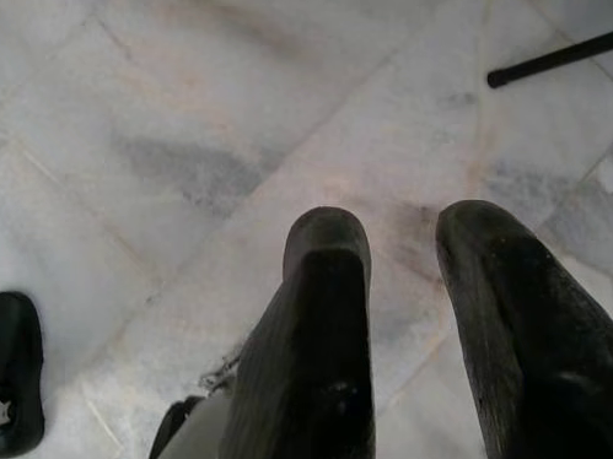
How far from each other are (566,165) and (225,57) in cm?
50.8

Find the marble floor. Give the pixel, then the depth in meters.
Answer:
(194, 109), 0.677 meters

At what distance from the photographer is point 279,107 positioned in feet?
2.224

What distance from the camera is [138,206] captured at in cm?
66.8

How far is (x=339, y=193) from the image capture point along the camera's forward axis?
67.2 centimetres

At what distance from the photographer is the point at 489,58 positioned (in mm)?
685

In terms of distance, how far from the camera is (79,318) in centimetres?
66.2

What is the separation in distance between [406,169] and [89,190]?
42.5 centimetres

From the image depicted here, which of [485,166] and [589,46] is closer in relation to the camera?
[589,46]

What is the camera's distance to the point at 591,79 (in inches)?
27.13

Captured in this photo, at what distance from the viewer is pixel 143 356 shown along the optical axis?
0.659 m

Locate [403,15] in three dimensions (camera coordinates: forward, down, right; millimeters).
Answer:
(686, -306, 138)

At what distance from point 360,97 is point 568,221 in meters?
0.345

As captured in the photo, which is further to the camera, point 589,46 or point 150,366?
point 150,366

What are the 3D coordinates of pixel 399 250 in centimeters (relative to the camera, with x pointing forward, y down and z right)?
(67.0, 2.9, 12.8)

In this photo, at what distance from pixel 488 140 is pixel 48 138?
600 mm

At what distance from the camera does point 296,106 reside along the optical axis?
678 millimetres
